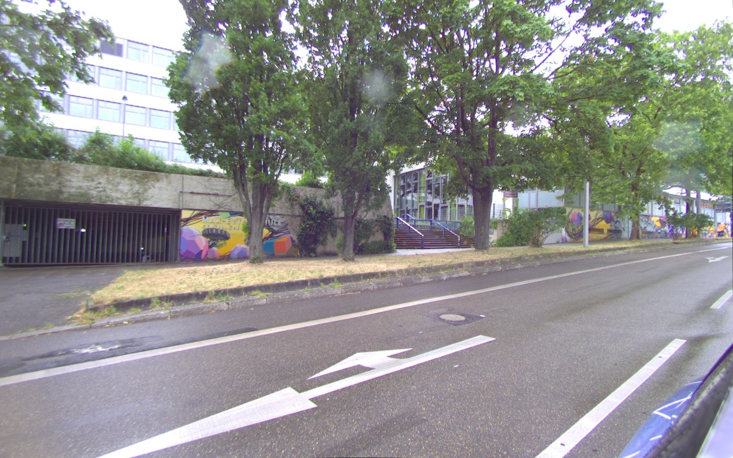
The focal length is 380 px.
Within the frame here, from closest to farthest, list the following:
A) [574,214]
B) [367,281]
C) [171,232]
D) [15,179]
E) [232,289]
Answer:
[232,289] → [367,281] → [15,179] → [171,232] → [574,214]

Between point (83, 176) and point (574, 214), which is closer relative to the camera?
point (83, 176)

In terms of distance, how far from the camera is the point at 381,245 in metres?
22.7

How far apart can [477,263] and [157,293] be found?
1008 centimetres

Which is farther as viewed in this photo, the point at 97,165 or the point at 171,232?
the point at 171,232

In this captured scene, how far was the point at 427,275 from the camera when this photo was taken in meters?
10.7

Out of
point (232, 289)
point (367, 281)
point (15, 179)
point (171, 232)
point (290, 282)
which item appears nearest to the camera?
point (232, 289)

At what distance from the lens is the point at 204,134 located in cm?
1407

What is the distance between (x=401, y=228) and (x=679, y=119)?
1821cm

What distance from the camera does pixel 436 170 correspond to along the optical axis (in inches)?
1007

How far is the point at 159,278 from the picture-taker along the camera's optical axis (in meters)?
9.42

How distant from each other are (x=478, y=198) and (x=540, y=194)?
67.8ft

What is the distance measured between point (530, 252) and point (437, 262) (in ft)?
20.9

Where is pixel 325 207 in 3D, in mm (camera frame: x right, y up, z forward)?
(-1980, 939, 20879)

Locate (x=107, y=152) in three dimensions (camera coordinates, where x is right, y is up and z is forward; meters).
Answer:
(-11.04, 3.03, 16.43)

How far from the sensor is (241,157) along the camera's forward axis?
41.5 feet

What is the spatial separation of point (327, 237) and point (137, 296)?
14.4 m

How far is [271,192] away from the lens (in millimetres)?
12629

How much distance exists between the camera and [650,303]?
24.2 feet

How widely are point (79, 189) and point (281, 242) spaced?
28.5 ft

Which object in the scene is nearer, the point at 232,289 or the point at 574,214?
the point at 232,289

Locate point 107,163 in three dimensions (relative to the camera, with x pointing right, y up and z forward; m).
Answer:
(-10.88, 2.52, 16.21)

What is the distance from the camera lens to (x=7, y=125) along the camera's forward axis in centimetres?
811
